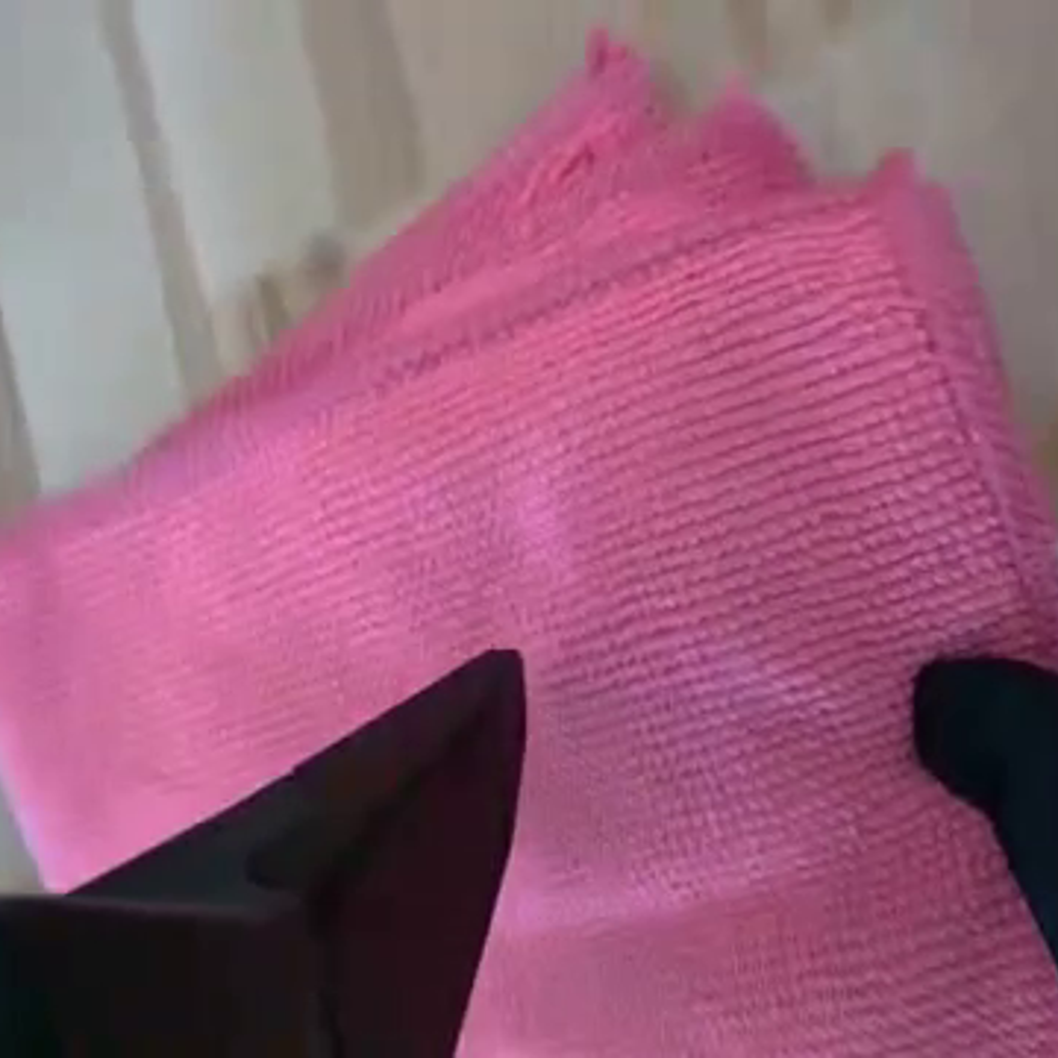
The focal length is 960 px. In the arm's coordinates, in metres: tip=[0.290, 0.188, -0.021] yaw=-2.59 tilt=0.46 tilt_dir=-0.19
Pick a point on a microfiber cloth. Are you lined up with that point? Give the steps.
Microfiber cloth: pixel (624, 559)
Where the gripper would land: (765, 688)
Offset right in the image ≈ -0.013 m
Offset up in the image ≈ 0.016 m
Image right, in the arm's axes = (cos(yaw), sin(yaw)) = (cos(-2.59), sin(-2.59)) = (-0.852, -0.524)
Image up, in the arm's axes = (-sin(yaw), cos(yaw)) = (0.524, -0.852)
Move = offset right * image right + offset up * image up = -0.013 * (-0.852, -0.524) + 0.016 * (0.524, -0.852) = (0.019, -0.007) m
Target = tip + move = (0.290, 0.188) + (0.019, -0.007) = (0.309, 0.181) m
Distance to move = sqrt(0.019^2 + (-0.007)^2) = 0.02025 m
Lined up (within 0.02 m)? 0.02025 >= 0.02, so no
